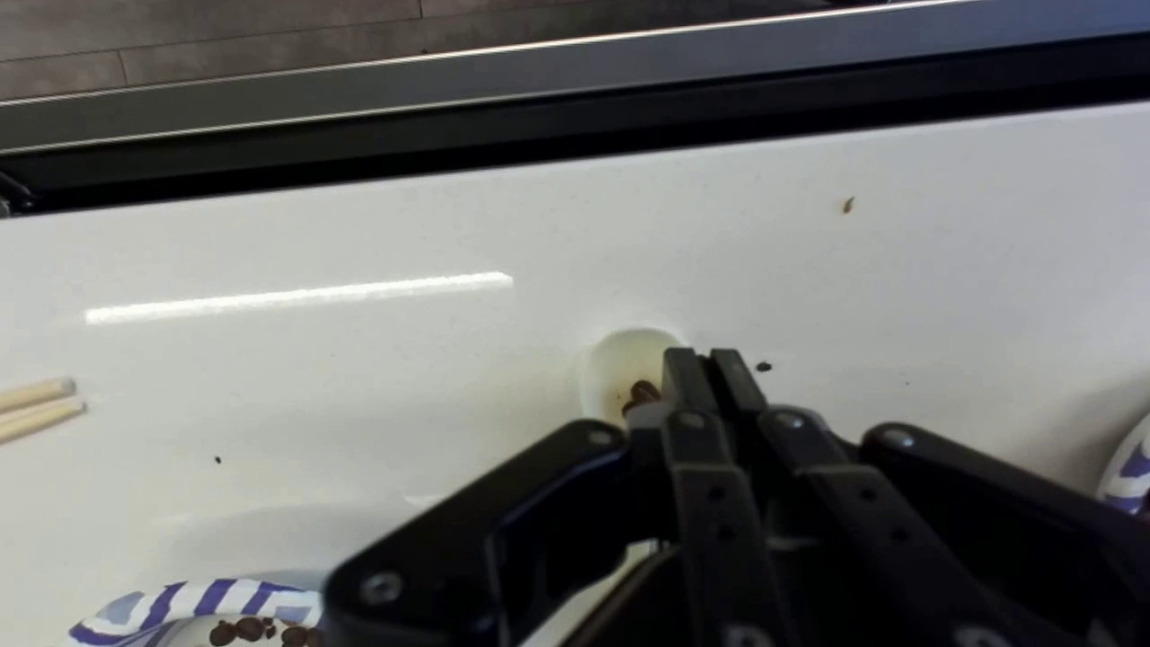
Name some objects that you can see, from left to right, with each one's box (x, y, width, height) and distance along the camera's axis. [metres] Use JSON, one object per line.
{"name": "wooden chopstick", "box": [0, 377, 76, 36], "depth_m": 0.211}
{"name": "wooden chopstick", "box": [0, 398, 86, 45], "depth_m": 0.213}
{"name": "blue white striped bowl", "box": [59, 579, 264, 68], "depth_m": 0.190}
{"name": "brown coffee bean", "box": [630, 380, 31, 23], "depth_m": 0.205}

